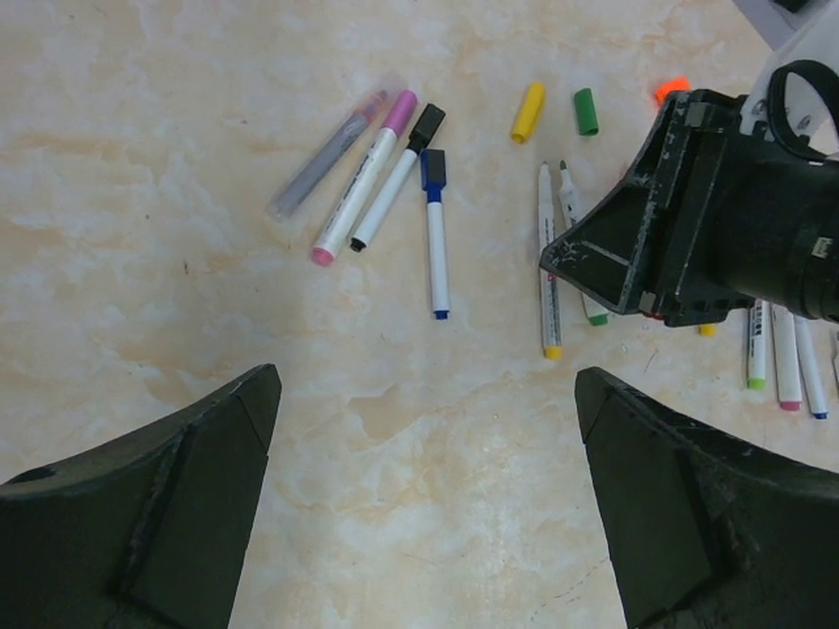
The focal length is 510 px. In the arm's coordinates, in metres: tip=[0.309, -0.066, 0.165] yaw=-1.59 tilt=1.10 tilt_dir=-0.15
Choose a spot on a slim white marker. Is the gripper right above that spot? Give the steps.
Slim white marker: at (788, 379)
Spot straight below the gripper: (366, 401)
Gap right in the picture ≈ 0.300 m
Gap up in the picture ≈ 0.019 m
Picture right, in the arm's axes = (cos(yaw), sin(yaw)) = (cos(-1.59), sin(-1.59)) = (-0.019, -1.000)
Picture up, in the arm's axes = (-sin(yaw), cos(yaw)) = (1.000, -0.019)
Move = gap right × picture right + gap up × picture up = 0.300 × (-0.019, -1.000) + 0.019 × (1.000, -0.019) = (0.013, -0.300) m
Target = tip + move = (0.309, -0.066) + (0.013, -0.300) = (0.322, -0.366) m
Length of the move = √(0.013² + (-0.300)²) = 0.300 m
Lined up (within 0.02 m)? 0.300 ≥ 0.02, so no
